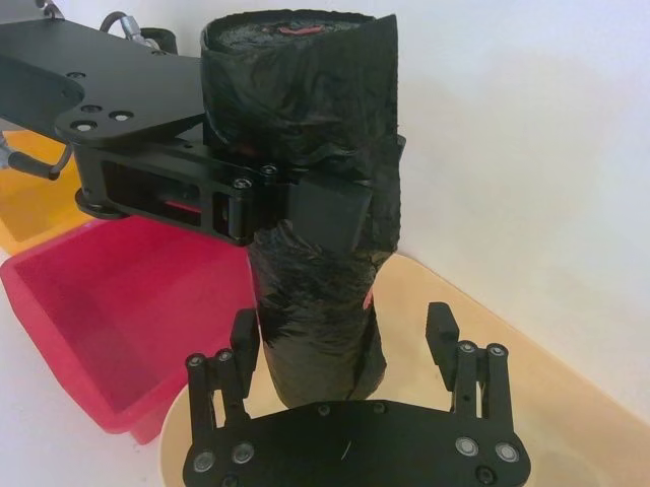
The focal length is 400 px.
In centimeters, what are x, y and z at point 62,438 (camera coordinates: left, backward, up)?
(20.1, -29.9, -14.8)

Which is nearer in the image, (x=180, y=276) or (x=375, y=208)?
(x=375, y=208)

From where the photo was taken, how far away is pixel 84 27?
164 mm

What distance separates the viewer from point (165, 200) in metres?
0.111

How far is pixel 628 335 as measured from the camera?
24.3 centimetres

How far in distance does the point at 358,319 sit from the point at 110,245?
308mm

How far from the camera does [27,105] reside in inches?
5.67

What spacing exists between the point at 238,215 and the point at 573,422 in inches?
12.31

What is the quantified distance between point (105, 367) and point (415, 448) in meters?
0.325

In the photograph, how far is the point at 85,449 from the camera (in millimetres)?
296

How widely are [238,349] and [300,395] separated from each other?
0.147ft

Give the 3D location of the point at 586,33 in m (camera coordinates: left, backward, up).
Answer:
(-0.121, -0.185, 0.098)

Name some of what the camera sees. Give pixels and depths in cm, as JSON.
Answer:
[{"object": "roll", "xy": [314, 305], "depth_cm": 13.2}]

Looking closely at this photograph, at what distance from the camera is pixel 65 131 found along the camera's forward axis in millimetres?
95

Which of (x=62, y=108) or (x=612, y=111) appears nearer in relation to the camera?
(x=62, y=108)

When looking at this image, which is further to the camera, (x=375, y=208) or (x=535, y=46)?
(x=535, y=46)

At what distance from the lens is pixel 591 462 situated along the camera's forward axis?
11.67 inches

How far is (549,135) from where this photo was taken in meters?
0.219
